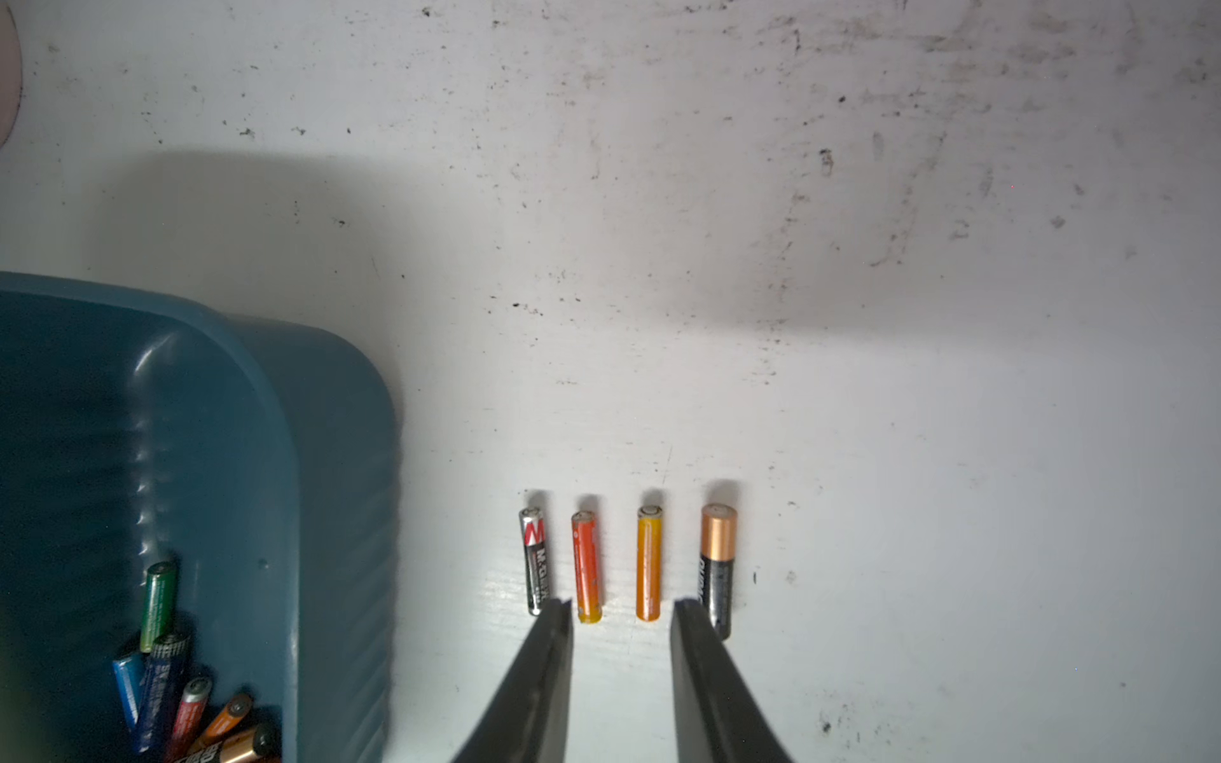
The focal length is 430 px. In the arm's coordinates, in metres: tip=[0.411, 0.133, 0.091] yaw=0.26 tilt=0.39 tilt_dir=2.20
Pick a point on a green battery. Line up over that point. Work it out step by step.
Green battery: pixel (163, 573)
Spot straight below the gripper: (642, 489)
Offset right in the picture ≈ -0.234 m
Offset up in the picture ≈ -0.053 m
Picture right, in the arm's axes = (cos(yaw), sin(yaw)) = (cos(0.26), sin(0.26)) = (0.966, 0.257)
Picture up, in the arm's axes = (-sin(yaw), cos(yaw)) = (-0.257, 0.966)
Move = offset right × picture right + offset up × picture up = -0.234 × (0.966, 0.257) + (-0.053) × (-0.257, 0.966) = (-0.212, -0.111) m
New position = tip + move = (0.411, 0.133) + (-0.212, -0.111) = (0.199, 0.022) m
Distance to move = √((-0.212)² + (-0.111)²) = 0.239 m
Lined up before moving (within 0.02 m)? 0.239 ≥ 0.02, so no
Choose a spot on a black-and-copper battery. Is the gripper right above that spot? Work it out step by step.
Black-and-copper battery: pixel (718, 517)
Spot straight below the gripper: (642, 489)
Offset right in the picture ≈ 0.031 m
Offset up in the picture ≈ -0.005 m
Picture right, in the arm's axes = (cos(yaw), sin(yaw)) = (cos(0.26), sin(0.26)) = (0.966, 0.257)
Picture up, in the arm's axes = (-sin(yaw), cos(yaw)) = (-0.257, 0.966)
Move = offset right × picture right + offset up × picture up = 0.031 × (0.966, 0.257) + (-0.005) × (-0.257, 0.966) = (0.031, 0.003) m
New position = tip + move = (0.411, 0.133) + (0.031, 0.003) = (0.442, 0.136) m
Distance to move = √(0.031² + 0.003²) = 0.031 m
Lined up (within 0.02 m)? 0.031 ≥ 0.02, so no
